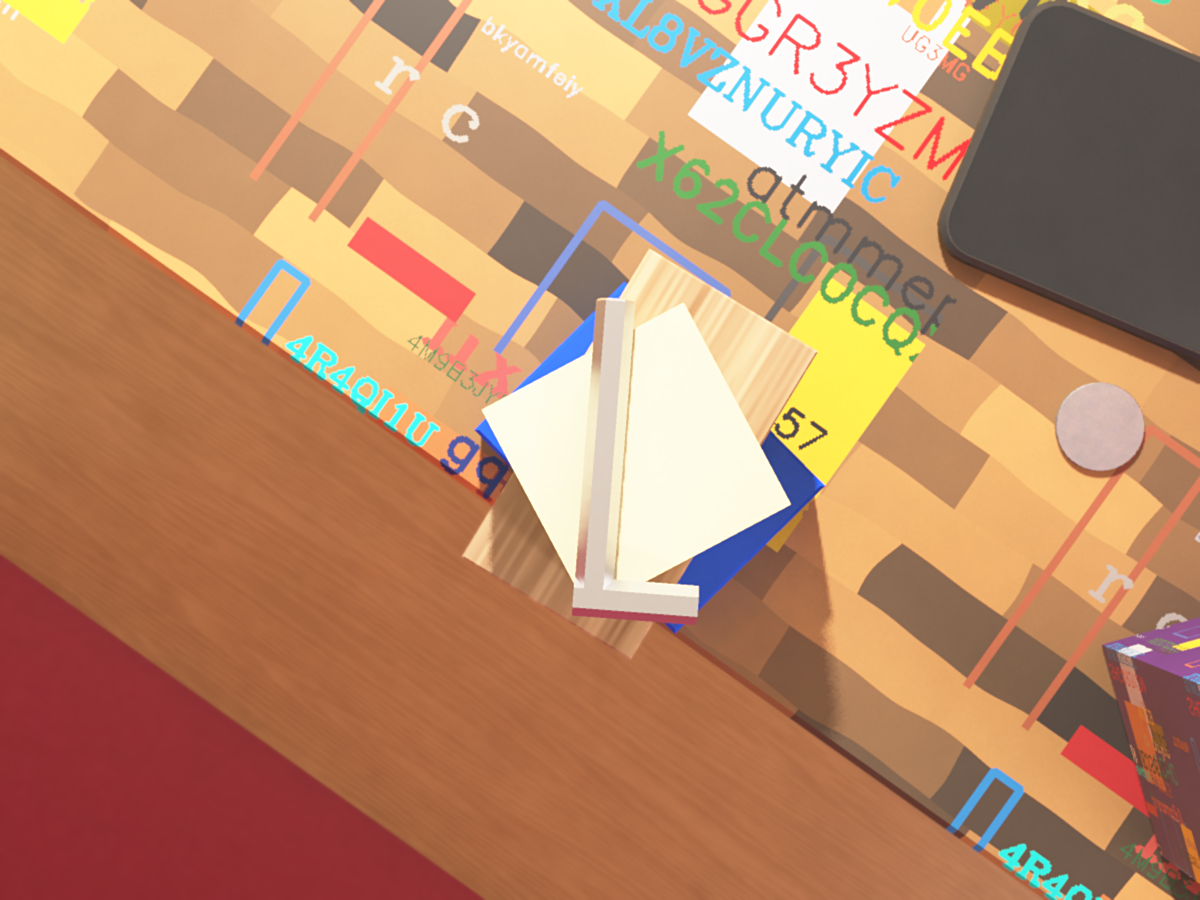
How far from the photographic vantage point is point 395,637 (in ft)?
4.941

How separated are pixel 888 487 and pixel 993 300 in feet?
0.197

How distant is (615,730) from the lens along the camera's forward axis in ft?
4.942

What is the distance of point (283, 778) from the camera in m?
1.445

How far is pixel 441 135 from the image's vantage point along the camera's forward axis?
0.561 metres

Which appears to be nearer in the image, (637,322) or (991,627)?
(637,322)

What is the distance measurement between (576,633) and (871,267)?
3.178 ft

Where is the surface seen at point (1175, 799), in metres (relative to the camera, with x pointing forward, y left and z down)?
(0.525, -0.150, 0.091)

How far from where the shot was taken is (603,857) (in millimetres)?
1507

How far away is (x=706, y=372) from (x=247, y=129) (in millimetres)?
191

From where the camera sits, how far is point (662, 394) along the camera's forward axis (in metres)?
0.432

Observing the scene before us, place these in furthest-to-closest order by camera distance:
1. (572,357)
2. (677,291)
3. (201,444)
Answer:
(201,444) → (572,357) → (677,291)

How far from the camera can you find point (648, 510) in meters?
0.432

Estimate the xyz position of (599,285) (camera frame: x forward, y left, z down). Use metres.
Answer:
(0.561, 0.000, -0.046)

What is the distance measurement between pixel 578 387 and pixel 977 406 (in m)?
0.170

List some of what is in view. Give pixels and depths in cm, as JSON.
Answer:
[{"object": "cube", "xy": [666, 458], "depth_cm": 43.2}]

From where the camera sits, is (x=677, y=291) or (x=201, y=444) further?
(x=201, y=444)

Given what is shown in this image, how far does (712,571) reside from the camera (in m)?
0.528
